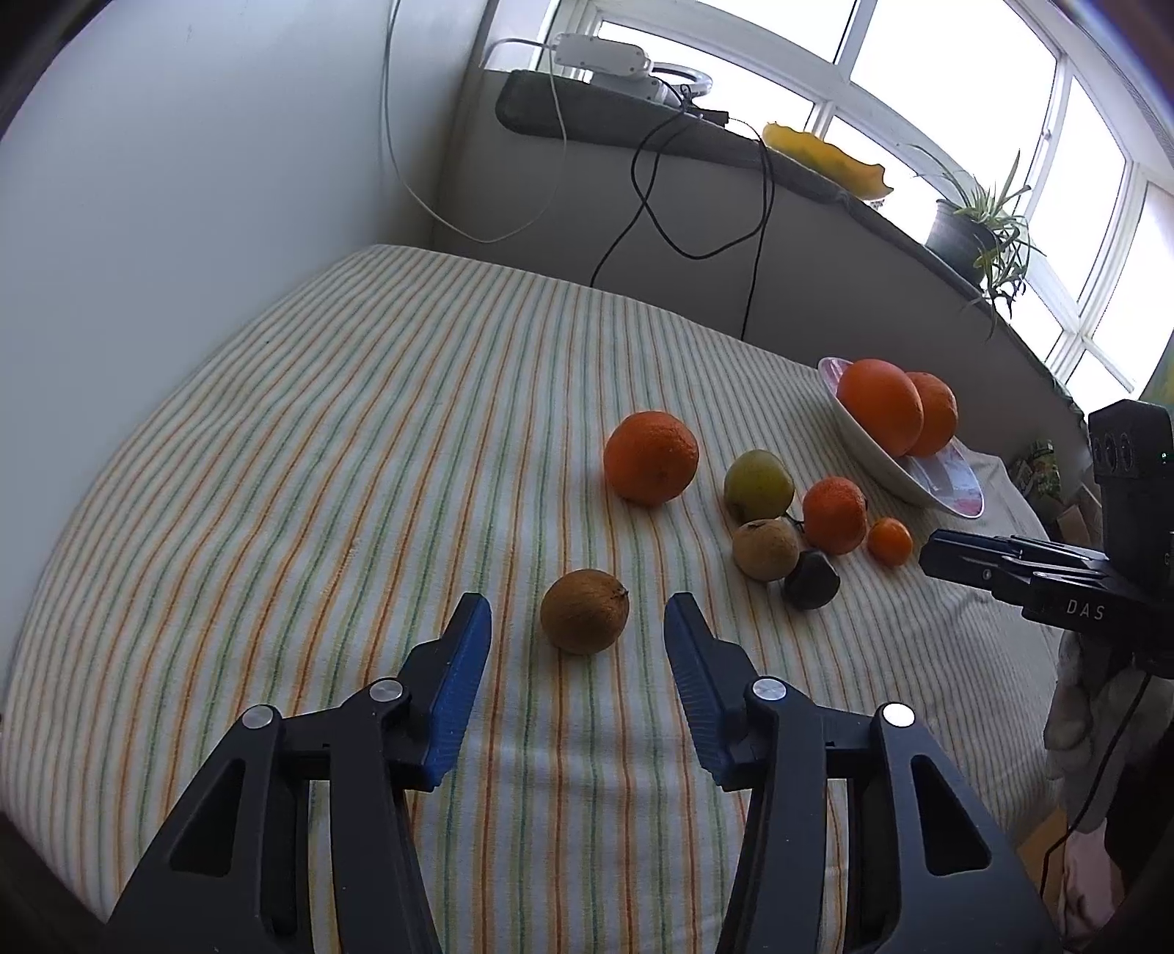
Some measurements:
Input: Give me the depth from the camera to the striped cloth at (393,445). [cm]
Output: 17.3 cm
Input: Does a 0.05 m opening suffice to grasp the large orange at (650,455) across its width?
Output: yes
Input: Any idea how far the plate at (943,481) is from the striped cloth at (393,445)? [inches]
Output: 15.5 in
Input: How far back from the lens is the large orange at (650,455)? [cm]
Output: 17.6 cm
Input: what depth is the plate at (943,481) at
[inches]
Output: 11.1 in
